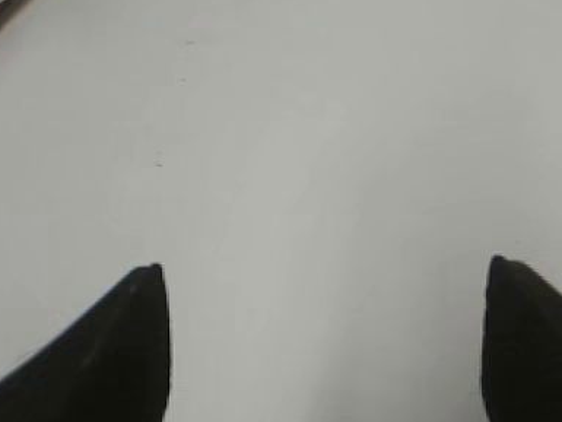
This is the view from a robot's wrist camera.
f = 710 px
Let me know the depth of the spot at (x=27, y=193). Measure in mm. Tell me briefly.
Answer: 421 millimeters, roughly.
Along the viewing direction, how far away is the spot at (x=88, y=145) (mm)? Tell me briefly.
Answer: 435 millimeters.
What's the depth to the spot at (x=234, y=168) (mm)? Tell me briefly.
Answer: The spot at (x=234, y=168) sits about 416 millimeters away.
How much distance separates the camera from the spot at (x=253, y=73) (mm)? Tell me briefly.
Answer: Around 453 millimeters.
